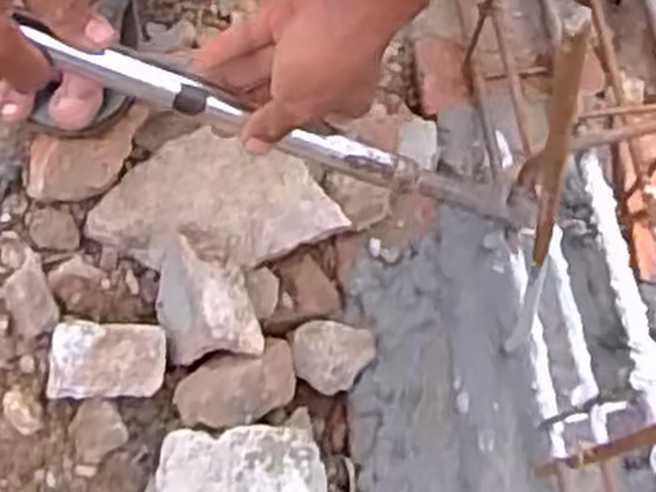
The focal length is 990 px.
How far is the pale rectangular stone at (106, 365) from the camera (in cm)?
65.3
